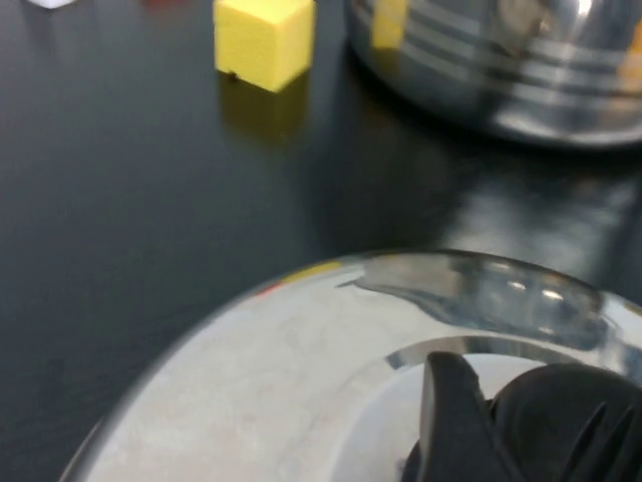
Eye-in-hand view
The z-distance from the camera to the spot at pixel (217,92) is 32.8 cm.
Relative to the camera, the spot at pixel (125,369) sits at a depth of 19.5 cm.
Taking depth into account, the spot at pixel (31,94) and the spot at pixel (217,92) are 9.3 cm apart.
Seen from the camera, the spot at pixel (193,29) lies at a depth of 38.2 cm.
For the spot at pixel (31,94) versus the spot at pixel (132,345), closer to the camera is the spot at pixel (132,345).
The photo places the spot at pixel (149,222) at a depth of 24.9 cm.
The real-world distance between the spot at pixel (149,222) and the spot at pixel (132,345) is approximately 6.4 cm.
The z-distance from the camera to the spot at pixel (116,268) is 22.8 cm.
